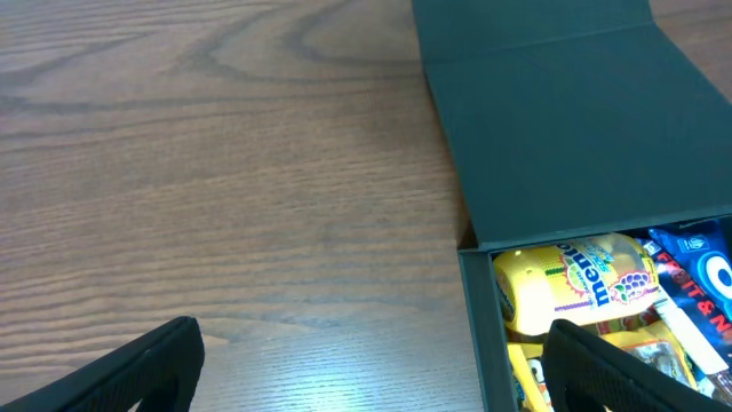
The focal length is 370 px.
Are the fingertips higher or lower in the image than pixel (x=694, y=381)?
higher
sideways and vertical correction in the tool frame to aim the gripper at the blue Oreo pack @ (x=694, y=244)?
22.6 cm right / 6.3 cm down
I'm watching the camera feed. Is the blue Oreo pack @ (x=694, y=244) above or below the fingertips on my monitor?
above
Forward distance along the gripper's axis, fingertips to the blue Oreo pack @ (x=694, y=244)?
14.7 cm
